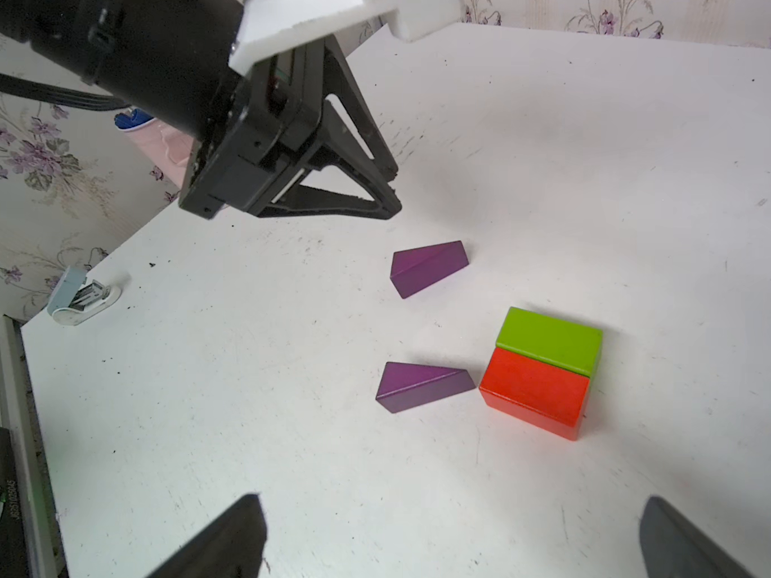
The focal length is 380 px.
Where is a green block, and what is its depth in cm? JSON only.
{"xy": [553, 341], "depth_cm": 23.6}
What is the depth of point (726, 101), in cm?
34.4
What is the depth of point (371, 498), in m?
0.246
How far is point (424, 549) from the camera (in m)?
0.222
